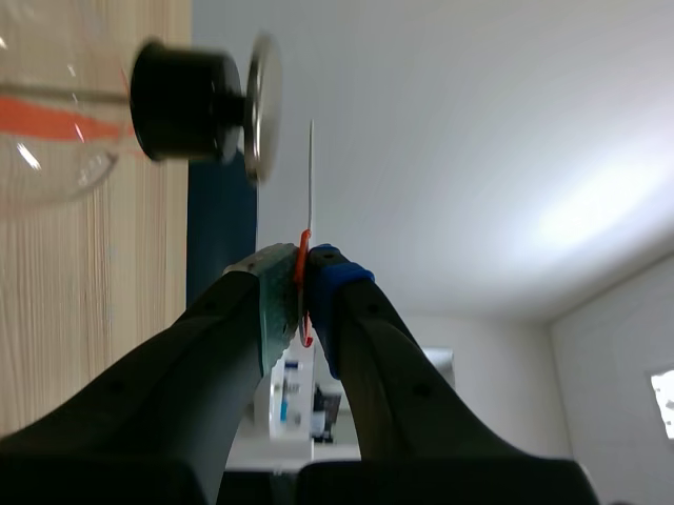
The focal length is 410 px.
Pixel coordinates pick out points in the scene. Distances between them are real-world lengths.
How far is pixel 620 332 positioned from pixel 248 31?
7.829ft

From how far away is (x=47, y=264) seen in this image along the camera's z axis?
26.4cm

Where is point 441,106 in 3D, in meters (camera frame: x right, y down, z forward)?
(0.313, -0.454, 1.302)

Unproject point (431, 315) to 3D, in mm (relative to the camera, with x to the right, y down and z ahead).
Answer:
(622, 461, 2913)

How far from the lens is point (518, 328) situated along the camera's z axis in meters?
2.926

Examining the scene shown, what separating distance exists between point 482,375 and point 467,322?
371 mm

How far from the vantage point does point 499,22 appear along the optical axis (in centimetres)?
104.8

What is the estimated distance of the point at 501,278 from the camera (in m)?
2.331

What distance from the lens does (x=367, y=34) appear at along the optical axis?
1.090 m

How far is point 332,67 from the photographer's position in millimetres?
1186

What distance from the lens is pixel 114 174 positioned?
0.340 metres

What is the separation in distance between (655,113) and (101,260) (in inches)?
62.10

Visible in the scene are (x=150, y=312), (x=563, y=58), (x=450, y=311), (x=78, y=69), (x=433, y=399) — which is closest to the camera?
(x=433, y=399)

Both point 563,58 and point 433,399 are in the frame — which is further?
point 563,58

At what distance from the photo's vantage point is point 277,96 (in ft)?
0.529

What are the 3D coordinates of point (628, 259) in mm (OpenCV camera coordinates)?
(1443, 48, 2062)

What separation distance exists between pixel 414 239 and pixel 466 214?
0.997 ft

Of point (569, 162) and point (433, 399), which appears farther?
point (569, 162)

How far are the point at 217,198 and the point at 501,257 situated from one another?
1837mm

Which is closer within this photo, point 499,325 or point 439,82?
point 439,82

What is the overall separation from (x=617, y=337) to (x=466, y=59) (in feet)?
6.373

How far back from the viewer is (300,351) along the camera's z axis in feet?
9.205

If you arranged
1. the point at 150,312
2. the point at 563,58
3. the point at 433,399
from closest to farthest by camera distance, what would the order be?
the point at 433,399 < the point at 150,312 < the point at 563,58
